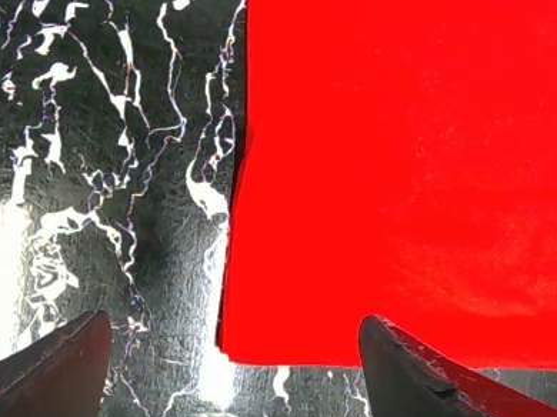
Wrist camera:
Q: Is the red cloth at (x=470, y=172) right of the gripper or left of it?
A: right
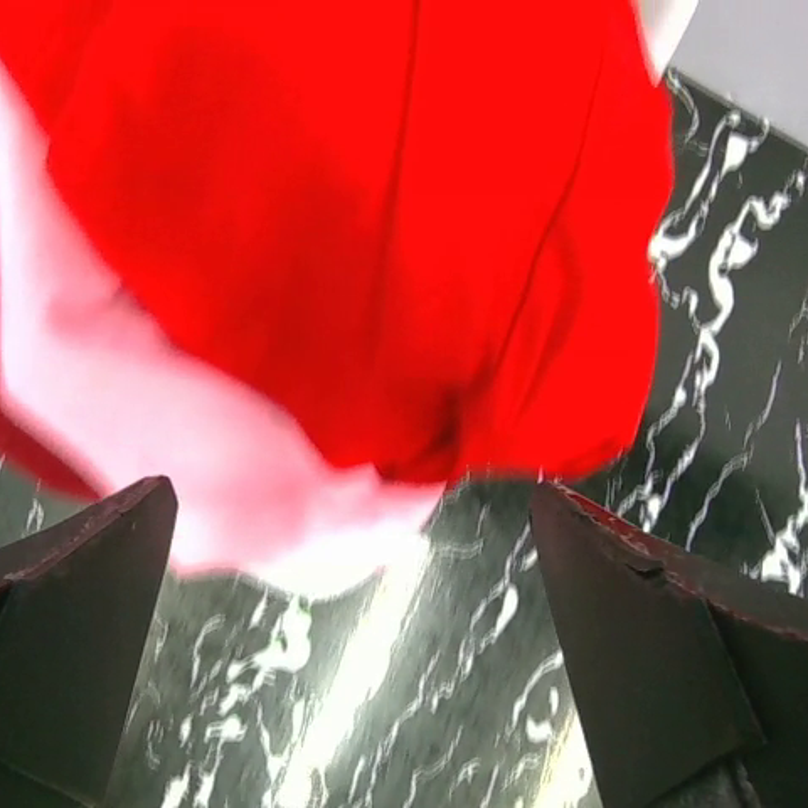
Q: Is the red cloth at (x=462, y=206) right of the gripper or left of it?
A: right
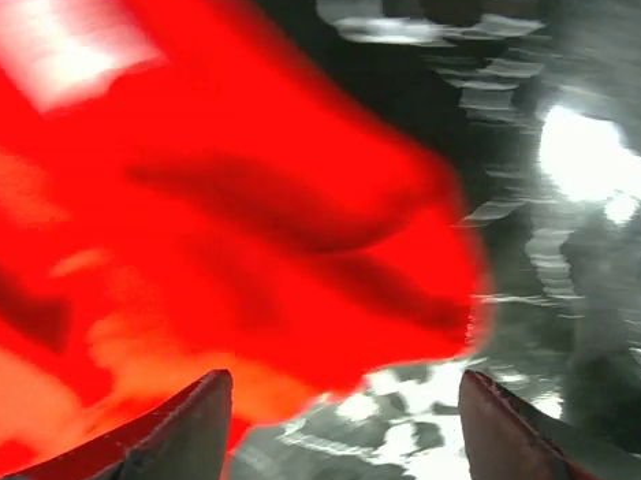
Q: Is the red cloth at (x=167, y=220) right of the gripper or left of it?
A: left
